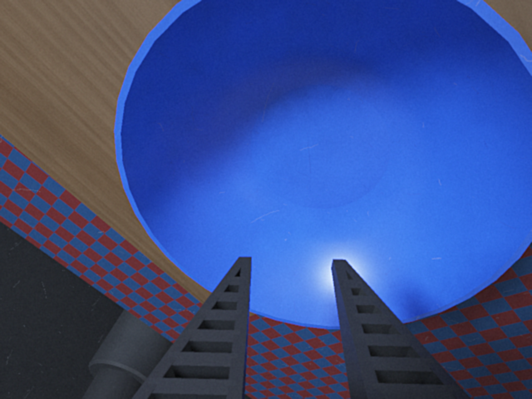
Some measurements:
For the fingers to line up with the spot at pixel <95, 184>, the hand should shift 13.9 cm to the left.
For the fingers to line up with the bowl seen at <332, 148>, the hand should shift 2.7 cm to the right.
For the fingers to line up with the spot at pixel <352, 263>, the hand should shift 4.5 cm to the right.
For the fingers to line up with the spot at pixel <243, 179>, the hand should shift 2.5 cm to the left.
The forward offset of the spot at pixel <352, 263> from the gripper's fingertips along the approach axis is 6.2 cm.
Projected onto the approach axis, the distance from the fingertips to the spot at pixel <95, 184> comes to 12.3 cm.
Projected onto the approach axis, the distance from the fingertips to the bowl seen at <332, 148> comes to 8.4 cm.
